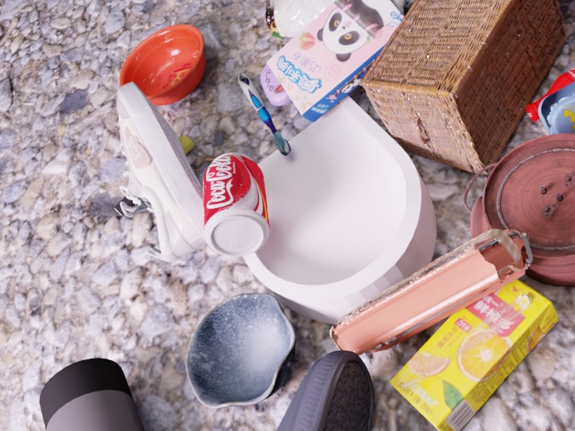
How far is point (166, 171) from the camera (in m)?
0.769
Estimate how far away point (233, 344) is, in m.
0.629
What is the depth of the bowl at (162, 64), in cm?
95.7
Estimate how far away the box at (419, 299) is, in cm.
58.5
